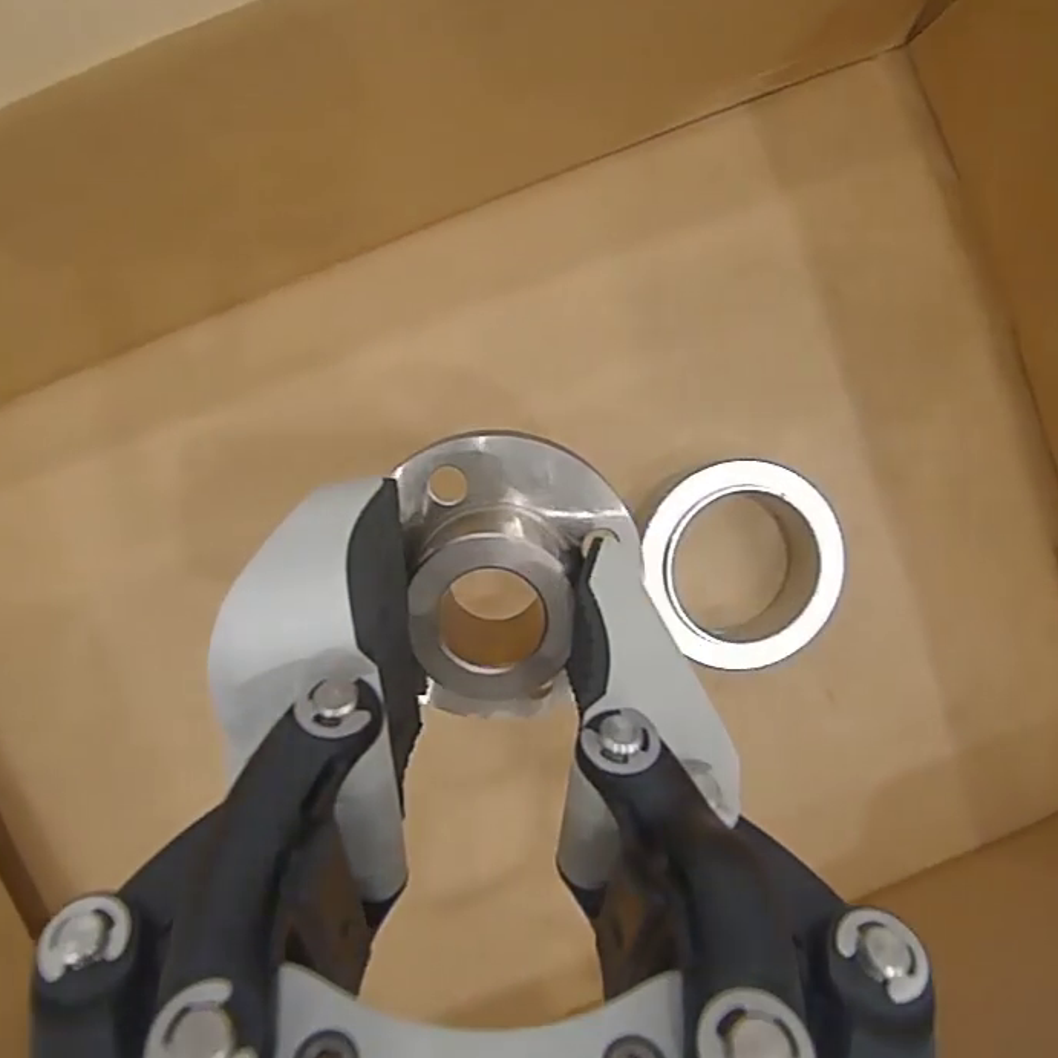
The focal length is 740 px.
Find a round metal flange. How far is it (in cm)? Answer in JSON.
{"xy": [806, 516], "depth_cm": 17.0}
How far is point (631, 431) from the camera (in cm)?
17.9
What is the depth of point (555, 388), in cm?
17.7
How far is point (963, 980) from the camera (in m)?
0.16
